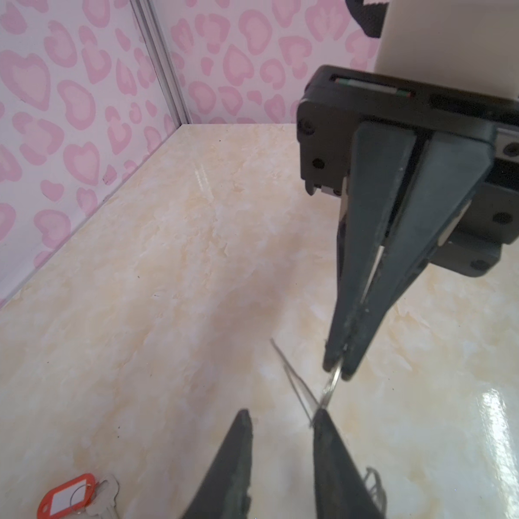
[request] Camera-to-plate near (294, 386) range?
[reply] 27.7 cm.
[request] how far to the orange-tagged key near (69, 496) from the fingertips
[reply] 26.1 cm.
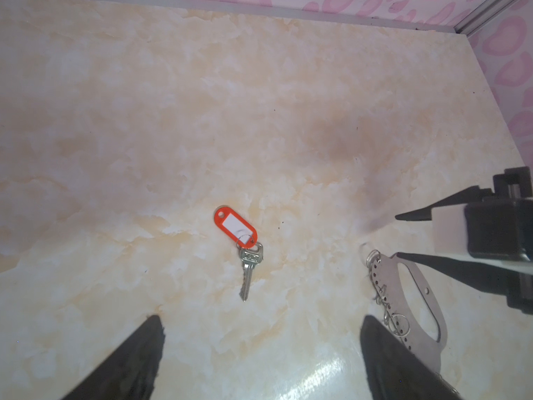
[request] Camera-to-orange-tagged key near (243, 242) range?
[reply] 23.0 cm.
